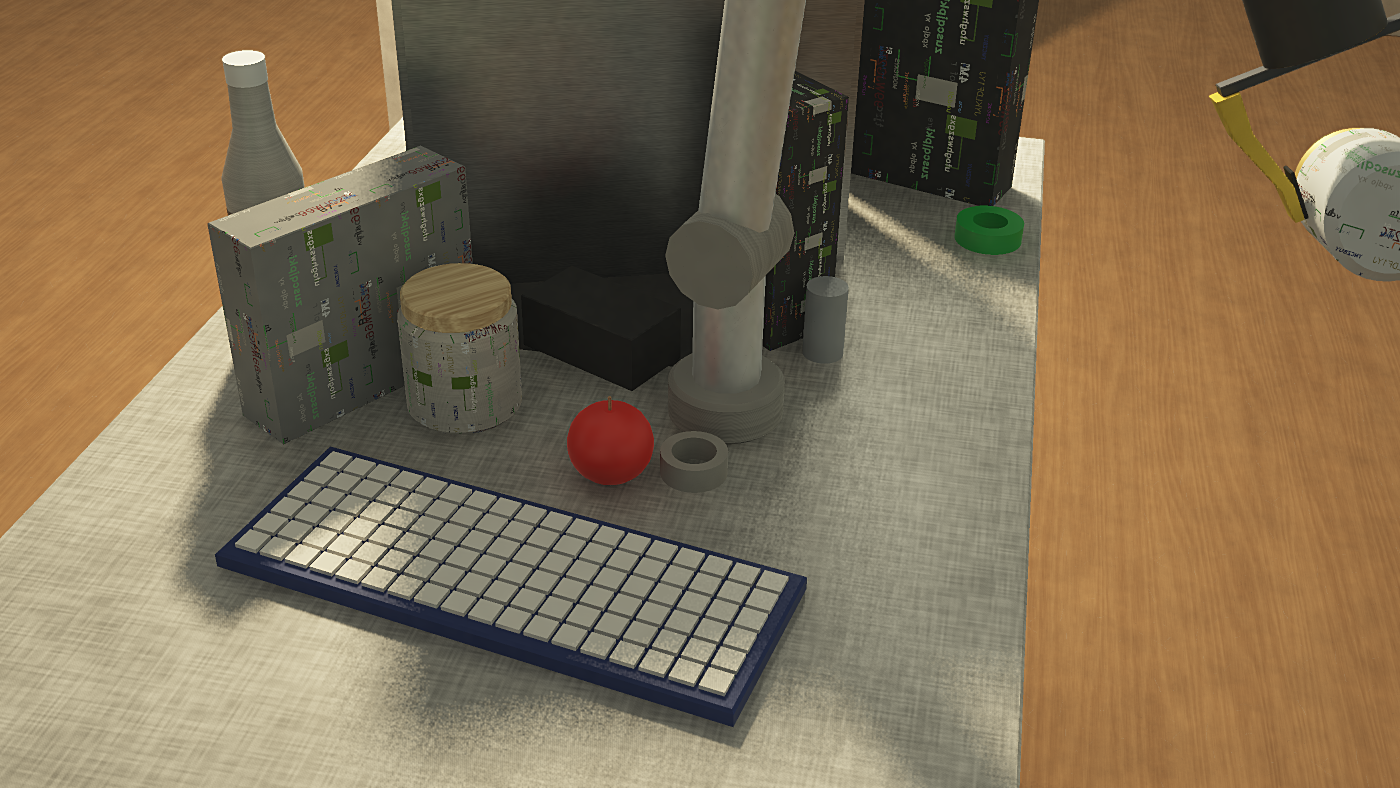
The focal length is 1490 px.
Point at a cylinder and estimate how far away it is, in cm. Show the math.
Pixel: (825, 319)
Edges: (822, 363), (828, 276)
Apparent size = √((828 - 822)² + (363 - 276)²) = 87 px
Real size ≈ 6.9 cm
Depth = focal length × real size / apparent size = 1490 × 6.9 / 87 = 118.2 cm
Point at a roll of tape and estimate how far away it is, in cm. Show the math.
Pixel: (989, 230)
Edges: (956, 226), (1022, 234)
Apparent size = √((1022 - 956)² + (234 - 226)²) = 66 px
Real size ≈ 5.9 cm
Depth = focal length × real size / apparent size = 1490 × 5.9 / 66 = 133.2 cm
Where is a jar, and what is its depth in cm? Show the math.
Pixel: (460, 348)
Edges: (452, 264), (469, 433)
Apparent size = √((469 - 452)² + (433 - 264)²) = 170 px
Real size ≈ 12.4 cm
Depth = focal length × real size / apparent size = 1490 × 12.4 / 170 = 108.7 cm
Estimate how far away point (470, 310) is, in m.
1.041
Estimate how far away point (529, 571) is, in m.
0.940
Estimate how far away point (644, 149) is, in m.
1.232
